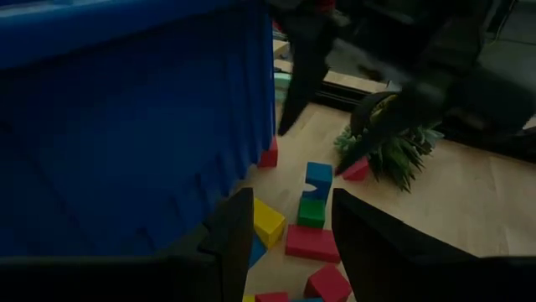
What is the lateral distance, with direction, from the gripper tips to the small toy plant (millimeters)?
right 162 mm
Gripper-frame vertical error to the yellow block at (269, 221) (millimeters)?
down 114 mm
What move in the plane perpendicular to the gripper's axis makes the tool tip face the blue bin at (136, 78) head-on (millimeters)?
left 85 mm / up 43 mm
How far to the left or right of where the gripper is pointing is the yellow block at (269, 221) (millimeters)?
left 11 mm
